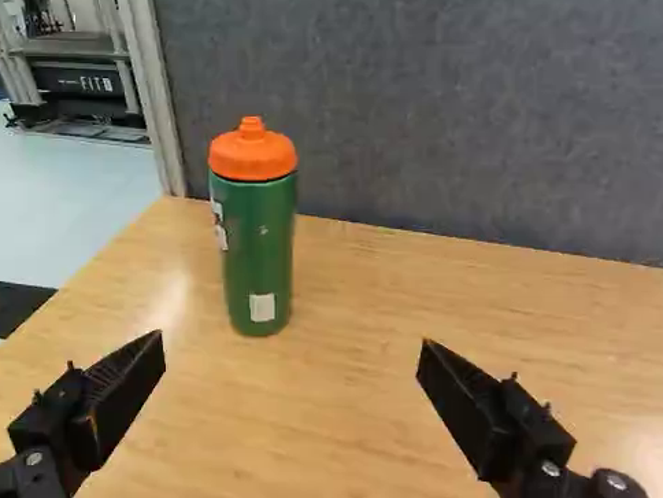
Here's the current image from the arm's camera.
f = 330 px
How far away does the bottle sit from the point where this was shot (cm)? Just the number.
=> 28.2
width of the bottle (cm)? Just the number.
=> 6.6
